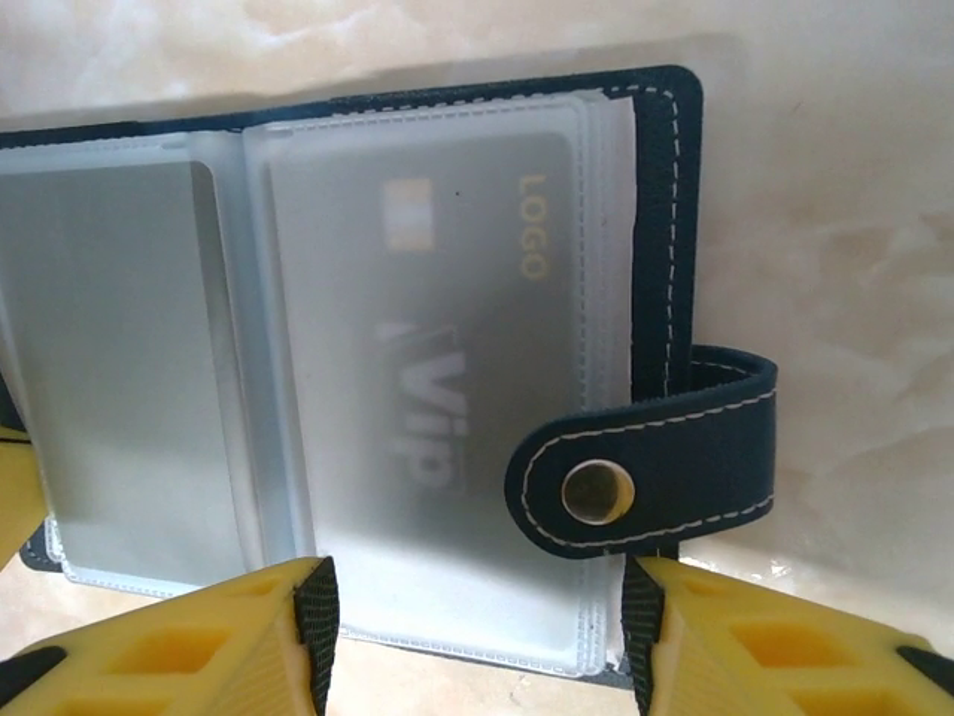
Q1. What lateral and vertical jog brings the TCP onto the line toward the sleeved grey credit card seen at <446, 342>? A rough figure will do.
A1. Left 6 mm, up 33 mm

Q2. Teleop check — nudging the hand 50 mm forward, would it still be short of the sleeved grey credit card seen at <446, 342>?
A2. No

